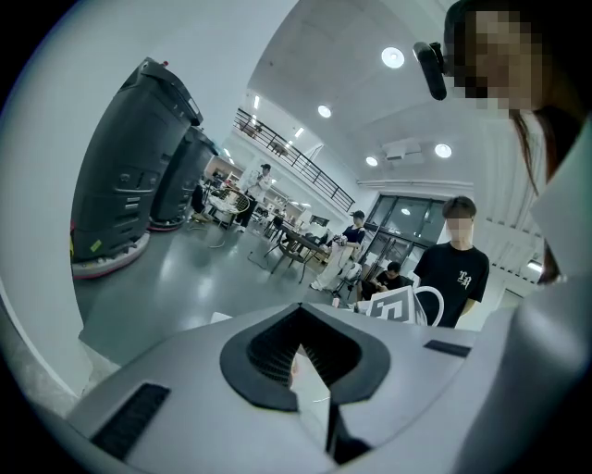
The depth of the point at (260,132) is 4.81 metres.
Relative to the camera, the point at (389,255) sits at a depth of 4.59 metres.
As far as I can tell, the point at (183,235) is 1.35 metres from the camera.
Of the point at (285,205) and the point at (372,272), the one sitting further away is the point at (285,205).
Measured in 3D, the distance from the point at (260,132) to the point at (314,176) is 2.99 metres.
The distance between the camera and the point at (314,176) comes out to 6.10 metres.
